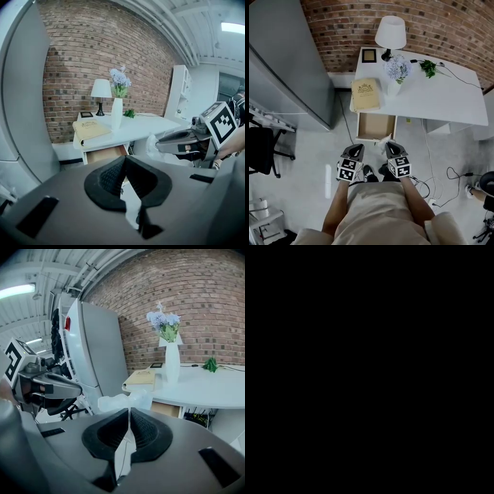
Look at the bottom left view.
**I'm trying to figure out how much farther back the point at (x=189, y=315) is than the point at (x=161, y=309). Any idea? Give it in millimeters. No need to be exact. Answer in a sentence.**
The point at (x=189, y=315) sits 189 millimetres further back.

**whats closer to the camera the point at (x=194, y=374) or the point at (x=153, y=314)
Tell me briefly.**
The point at (x=153, y=314), by the look of it.

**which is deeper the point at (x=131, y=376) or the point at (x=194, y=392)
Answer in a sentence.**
The more distant is the point at (x=131, y=376).

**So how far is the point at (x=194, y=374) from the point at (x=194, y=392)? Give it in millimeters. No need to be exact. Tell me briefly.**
Just about 222 millimetres.

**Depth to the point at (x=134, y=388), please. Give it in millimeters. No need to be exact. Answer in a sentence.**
It's roughly 359 millimetres from the lens.

